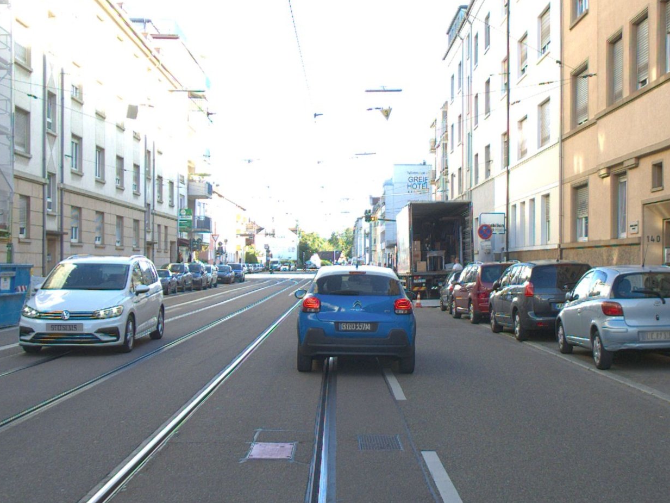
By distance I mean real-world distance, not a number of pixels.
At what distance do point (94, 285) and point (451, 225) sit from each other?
23.9 meters

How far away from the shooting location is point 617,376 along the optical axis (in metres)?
12.2

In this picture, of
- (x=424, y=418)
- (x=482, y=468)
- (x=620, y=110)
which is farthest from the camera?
(x=620, y=110)

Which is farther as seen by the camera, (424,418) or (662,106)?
(662,106)

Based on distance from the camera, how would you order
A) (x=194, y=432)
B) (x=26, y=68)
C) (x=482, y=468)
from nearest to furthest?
(x=482, y=468), (x=194, y=432), (x=26, y=68)

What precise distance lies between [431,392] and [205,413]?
2.92 meters

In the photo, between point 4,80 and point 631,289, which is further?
point 4,80

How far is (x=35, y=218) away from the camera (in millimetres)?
36118

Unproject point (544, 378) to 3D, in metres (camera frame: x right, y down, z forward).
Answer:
(2.87, 1.65, 11.88)

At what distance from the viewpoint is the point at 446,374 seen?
1218 centimetres

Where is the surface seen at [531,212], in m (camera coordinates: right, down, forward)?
(7.83, -1.47, 34.73)

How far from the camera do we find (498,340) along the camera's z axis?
18.0m

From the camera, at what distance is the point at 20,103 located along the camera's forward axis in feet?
114

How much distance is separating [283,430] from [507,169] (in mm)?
32483

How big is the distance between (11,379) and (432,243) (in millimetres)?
33256

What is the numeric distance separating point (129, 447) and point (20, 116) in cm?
3052

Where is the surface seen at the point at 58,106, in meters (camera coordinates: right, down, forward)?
(-12.22, -6.11, 39.43)

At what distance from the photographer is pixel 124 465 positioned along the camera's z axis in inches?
265

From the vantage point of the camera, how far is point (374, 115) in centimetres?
2536

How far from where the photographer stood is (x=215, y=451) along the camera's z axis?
283 inches

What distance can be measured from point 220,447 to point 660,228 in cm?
1682

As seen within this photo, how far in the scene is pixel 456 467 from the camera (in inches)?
261

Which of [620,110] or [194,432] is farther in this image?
[620,110]
